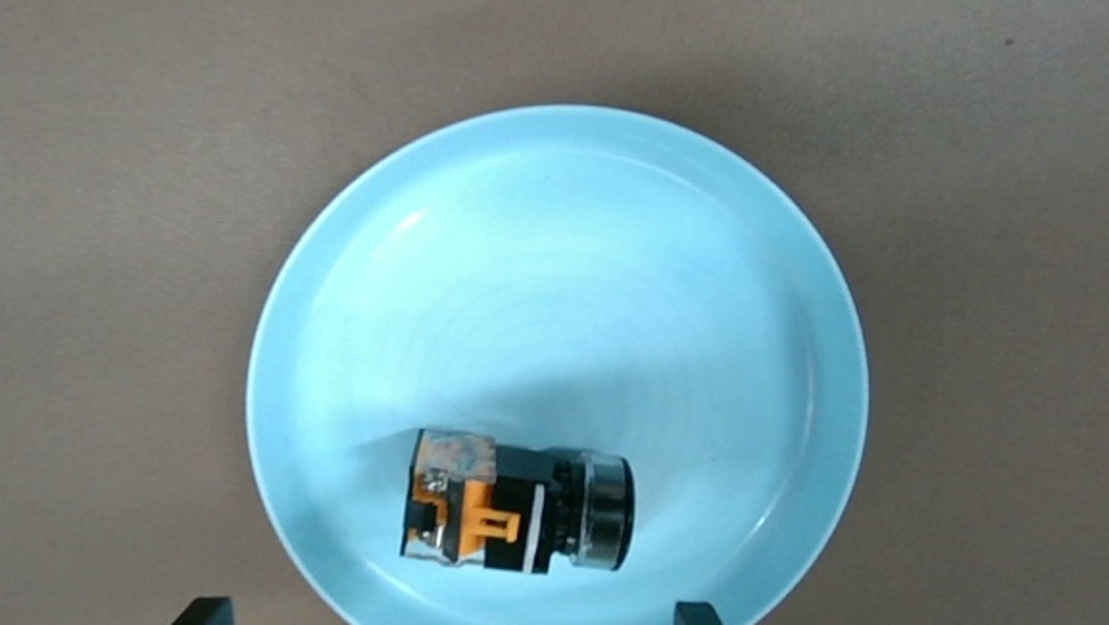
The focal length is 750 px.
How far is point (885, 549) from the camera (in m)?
0.257
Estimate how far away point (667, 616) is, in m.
0.251
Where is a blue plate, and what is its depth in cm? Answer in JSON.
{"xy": [573, 275], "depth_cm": 22.4}
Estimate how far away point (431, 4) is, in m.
0.212
